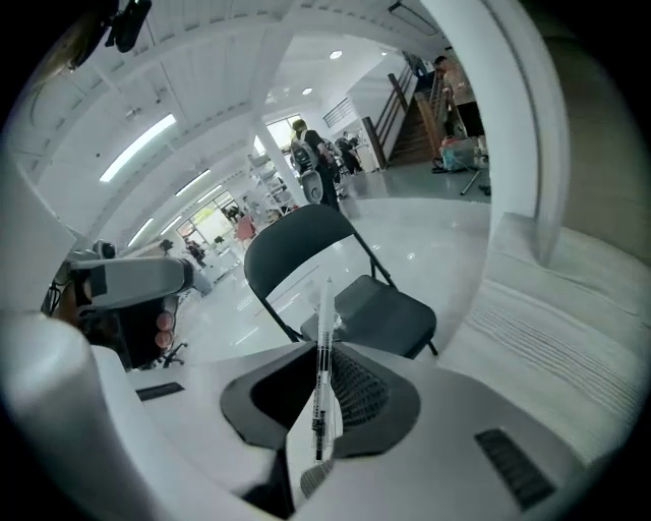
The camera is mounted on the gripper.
more distant: the pen seen at 321,377 or the chair seen at 392,317 = the chair
the surface at 282,194 depth (from camera) = 11.4 feet
closer: the surface at 442,181 or the surface at 399,259 = the surface at 399,259
range to the surface at 204,283 = 9.9 feet
the surface at 323,231 observed depth = 1.9 feet
